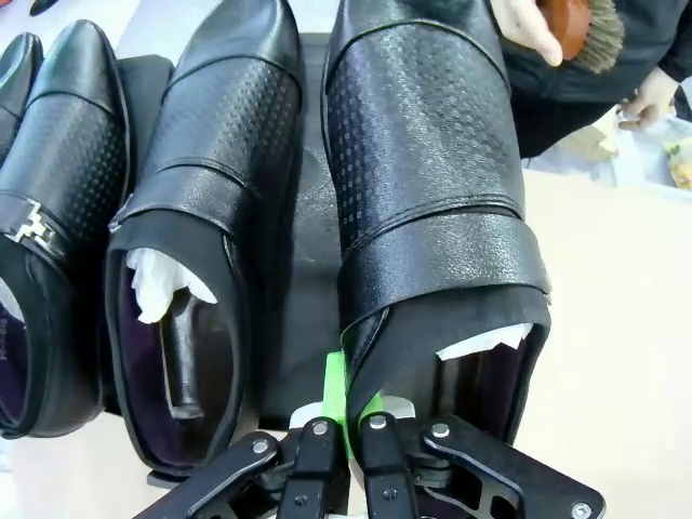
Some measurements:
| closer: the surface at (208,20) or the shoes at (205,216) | the shoes at (205,216) |
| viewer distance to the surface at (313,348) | 23.2 cm |
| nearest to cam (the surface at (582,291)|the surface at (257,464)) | the surface at (257,464) |
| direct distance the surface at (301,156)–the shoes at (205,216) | 9.6 cm |
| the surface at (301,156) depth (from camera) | 22.6 cm |
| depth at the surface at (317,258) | 23.0 cm |
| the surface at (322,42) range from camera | 21.6 cm |
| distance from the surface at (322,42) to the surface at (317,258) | 13.5 cm |
